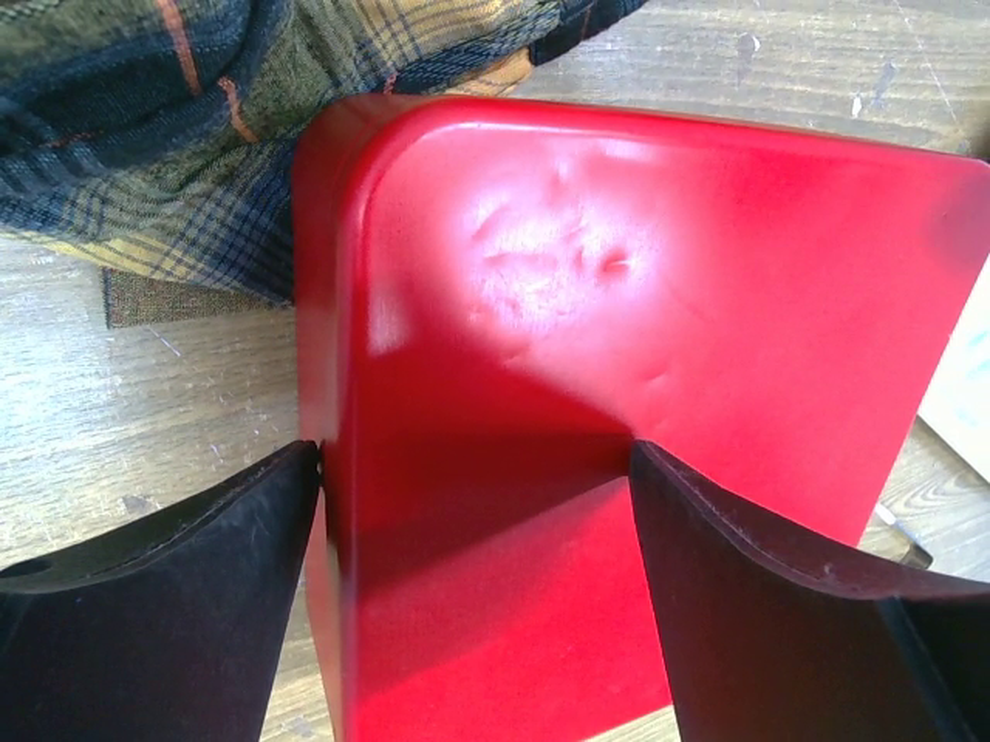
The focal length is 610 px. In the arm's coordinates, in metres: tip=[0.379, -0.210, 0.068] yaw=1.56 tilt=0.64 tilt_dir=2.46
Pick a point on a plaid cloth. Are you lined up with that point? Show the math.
Plaid cloth: at (152, 115)
Going straight down, the gripper lands at: (473, 454)
Gap right in the image ≈ -0.055 m
Gap up in the image ≈ 0.076 m
Image right, in the arm's axes = (cos(yaw), sin(yaw)) = (cos(1.56), sin(1.56)) = (0.011, 1.000)
Image up, in the arm's axes = (-sin(yaw), cos(yaw)) = (-1.000, 0.011)
Move = gap right × image right + gap up × image up = -0.055 × (0.011, 1.000) + 0.076 × (-1.000, 0.011) = (-0.077, -0.054) m
New position = tip + move = (0.379, -0.210) + (-0.077, -0.054) = (0.302, -0.264) m
Length of the move = √((-0.077)² + (-0.054)²) = 0.094 m
Lined up (within 0.02 m)? 0.094 ≥ 0.02, so no
